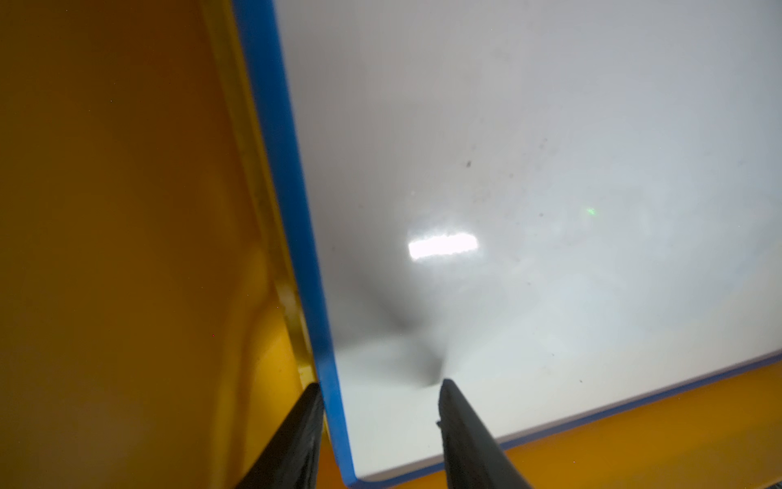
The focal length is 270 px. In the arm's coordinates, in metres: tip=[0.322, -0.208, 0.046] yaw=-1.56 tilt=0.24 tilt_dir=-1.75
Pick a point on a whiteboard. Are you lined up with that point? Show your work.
Whiteboard: at (550, 190)
Spot straight below the gripper: (380, 382)
Offset right in the image ≈ 0.042 m
Offset up in the image ≈ 0.068 m
Image right, in the arm's axes = (cos(yaw), sin(yaw)) = (cos(-1.56), sin(-1.56)) = (0.011, -1.000)
Image up, in the arm's axes = (-sin(yaw), cos(yaw)) = (1.000, 0.011)
Move = offset right × image right + offset up × image up = 0.042 × (0.011, -1.000) + 0.068 × (1.000, 0.011) = (0.068, -0.041) m
New position = tip + move = (0.322, -0.208) + (0.068, -0.041) = (0.390, -0.249) m
Distance to move = √(0.068² + (-0.041)²) = 0.079 m
Lined up (within 0.02 m)? 0.079 ≥ 0.02, so no
